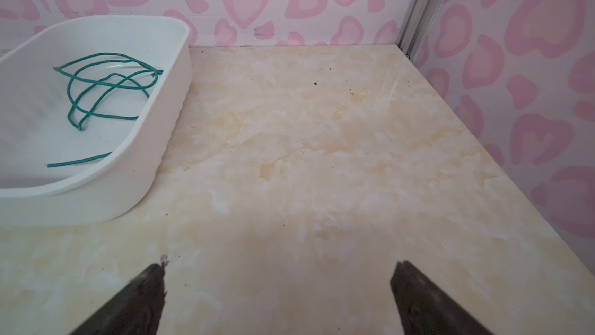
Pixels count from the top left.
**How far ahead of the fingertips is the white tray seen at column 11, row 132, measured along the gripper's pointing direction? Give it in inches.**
5.6 in

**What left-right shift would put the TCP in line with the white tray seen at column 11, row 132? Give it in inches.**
left 9.9 in

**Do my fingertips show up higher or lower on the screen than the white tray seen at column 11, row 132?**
lower

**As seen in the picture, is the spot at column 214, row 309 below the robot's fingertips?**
yes

